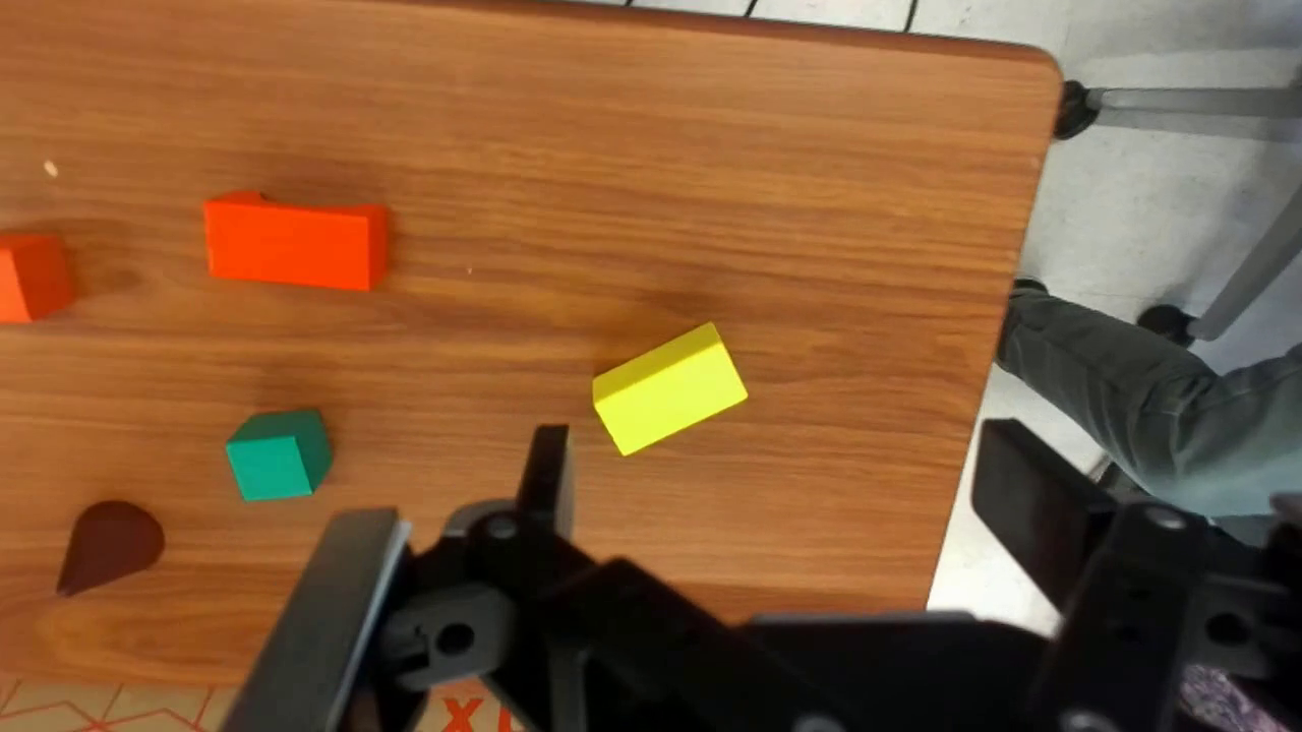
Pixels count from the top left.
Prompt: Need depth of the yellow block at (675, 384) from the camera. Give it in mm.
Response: Approximately 309 mm.

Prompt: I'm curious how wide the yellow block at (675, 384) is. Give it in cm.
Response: Approximately 3.6 cm.

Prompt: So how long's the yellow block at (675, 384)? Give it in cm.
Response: Approximately 5.9 cm.

